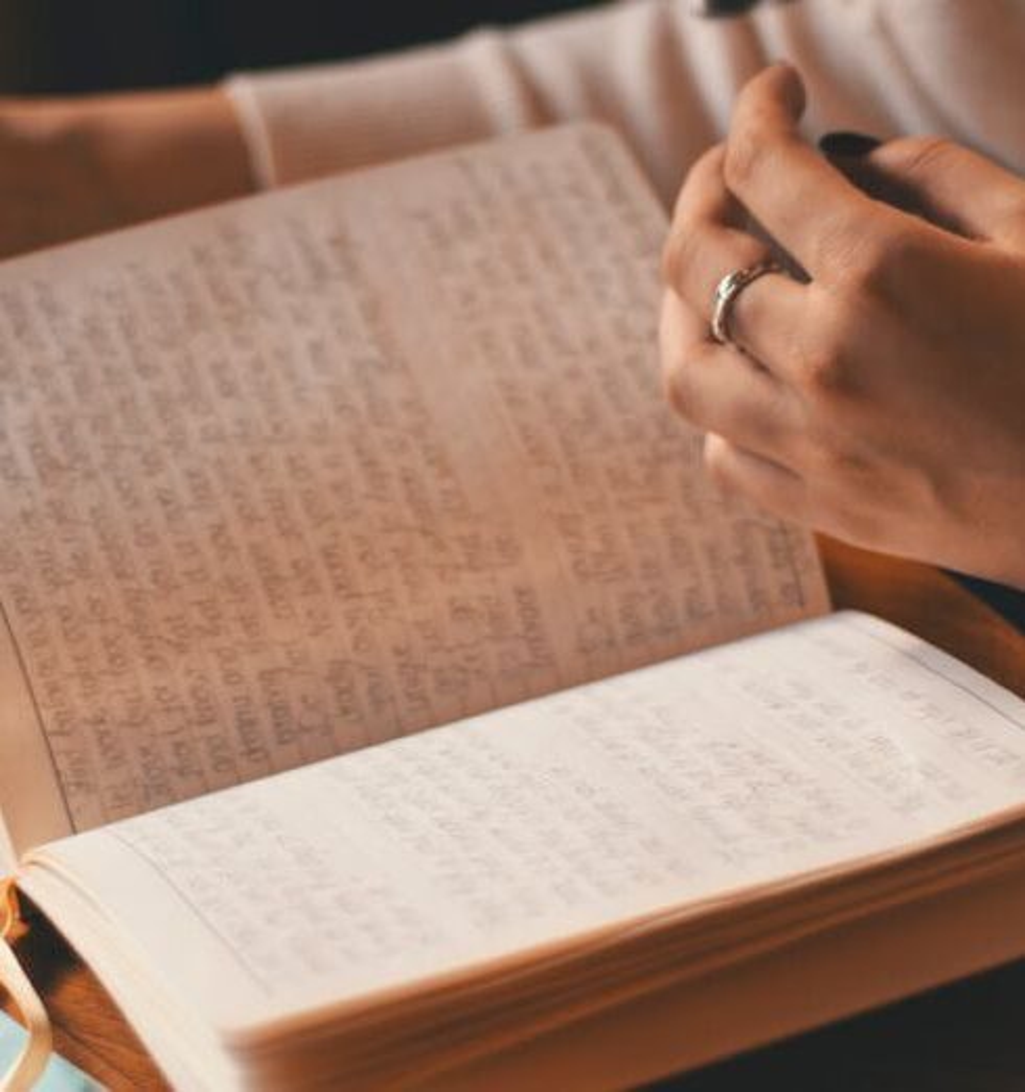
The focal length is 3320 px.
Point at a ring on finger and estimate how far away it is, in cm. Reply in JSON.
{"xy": [733, 293], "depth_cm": 72.8}
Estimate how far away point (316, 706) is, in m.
0.730
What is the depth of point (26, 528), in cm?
74.1
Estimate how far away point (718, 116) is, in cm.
90.7
